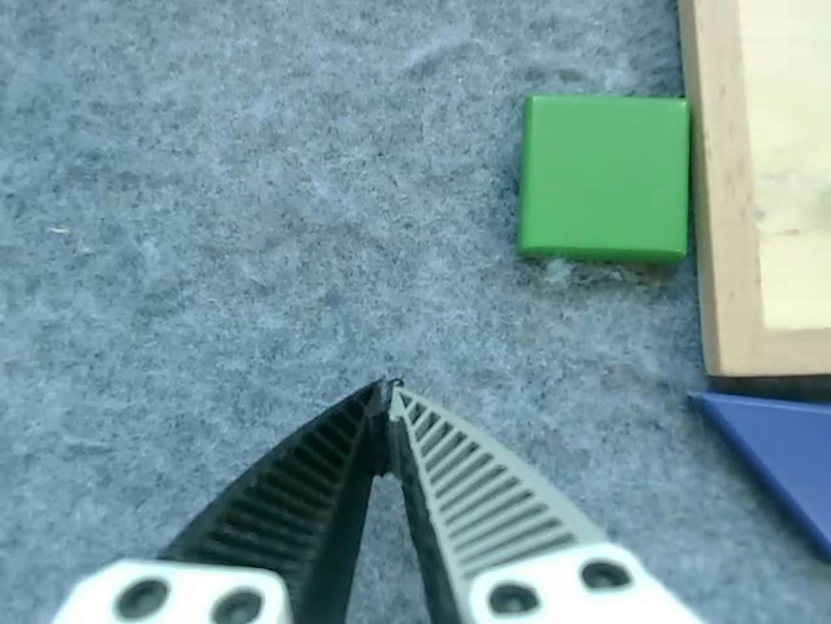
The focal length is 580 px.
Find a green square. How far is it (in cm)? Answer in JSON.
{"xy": [604, 194], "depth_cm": 12.3}
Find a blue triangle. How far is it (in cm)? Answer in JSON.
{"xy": [781, 436], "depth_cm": 11.7}
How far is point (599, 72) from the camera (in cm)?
13.4
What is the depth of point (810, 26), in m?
0.13
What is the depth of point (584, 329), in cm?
12.9
